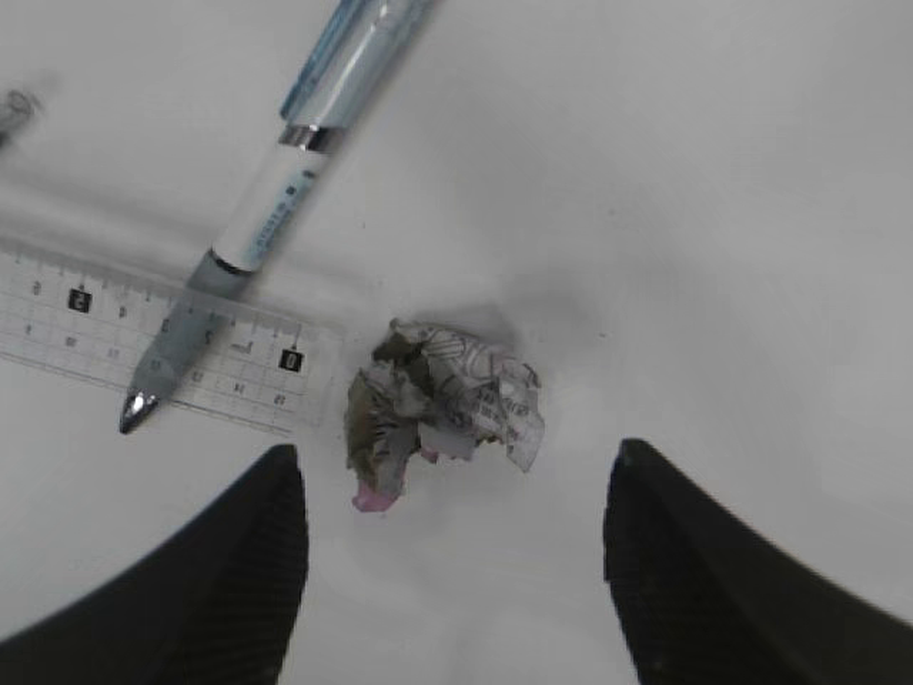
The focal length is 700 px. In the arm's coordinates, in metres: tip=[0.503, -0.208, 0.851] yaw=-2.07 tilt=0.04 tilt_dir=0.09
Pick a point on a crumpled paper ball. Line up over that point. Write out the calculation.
Crumpled paper ball: pixel (442, 406)
Spot straight below the gripper: (453, 330)
Gap right in the image ~ -0.002 m
Gap up in the image ~ -0.016 m
Image right, in the arm's axes = (cos(yaw), sin(yaw)) = (cos(-2.07), sin(-2.07)) = (-0.479, -0.878)
Image up, in the arm's axes = (-sin(yaw), cos(yaw)) = (0.878, -0.479)
Move = gap right * image right + gap up * image up = -0.002 * (-0.479, -0.878) + (-0.016) * (0.878, -0.479) = (-0.013, 0.009) m
New position = tip + move = (0.503, -0.208) + (-0.013, 0.009) = (0.490, -0.199) m
Length of the move = sqrt((-0.013)**2 + 0.009**2) = 0.016 m
Lined up already (within 0.02 m)? 0.016 < 0.02, so yes
